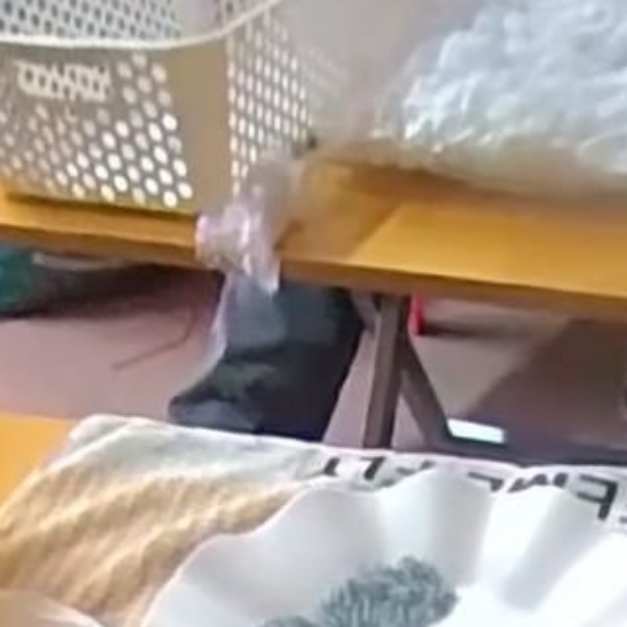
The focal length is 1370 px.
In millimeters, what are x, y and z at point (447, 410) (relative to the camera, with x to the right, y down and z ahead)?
(135, 98, 1381)

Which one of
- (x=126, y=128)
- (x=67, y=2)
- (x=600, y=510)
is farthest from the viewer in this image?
(x=67, y=2)

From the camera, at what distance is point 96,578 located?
522mm

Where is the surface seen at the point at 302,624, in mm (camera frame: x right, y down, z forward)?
(-4, 111, 482)

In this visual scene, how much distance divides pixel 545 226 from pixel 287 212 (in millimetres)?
146

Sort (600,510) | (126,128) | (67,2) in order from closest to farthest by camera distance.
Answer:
(600,510) → (126,128) → (67,2)

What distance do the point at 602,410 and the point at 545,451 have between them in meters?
0.078

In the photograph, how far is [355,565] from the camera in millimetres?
503

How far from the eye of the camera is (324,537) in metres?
0.506

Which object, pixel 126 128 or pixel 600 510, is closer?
pixel 600 510

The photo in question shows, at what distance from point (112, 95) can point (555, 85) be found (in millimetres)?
257

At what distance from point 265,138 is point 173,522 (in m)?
0.356

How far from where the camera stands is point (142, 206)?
0.847m

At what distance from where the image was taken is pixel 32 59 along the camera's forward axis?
813 mm

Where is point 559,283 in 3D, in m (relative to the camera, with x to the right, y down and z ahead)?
(0.131, -0.016, 0.738)

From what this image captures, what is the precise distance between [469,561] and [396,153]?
0.363 m

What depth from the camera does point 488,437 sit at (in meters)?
1.396

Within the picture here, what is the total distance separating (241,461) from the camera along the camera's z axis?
1.947 feet

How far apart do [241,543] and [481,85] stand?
405 millimetres

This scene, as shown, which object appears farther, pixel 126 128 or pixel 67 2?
pixel 67 2

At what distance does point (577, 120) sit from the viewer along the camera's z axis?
78.9 cm

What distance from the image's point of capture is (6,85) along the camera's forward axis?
0.843m
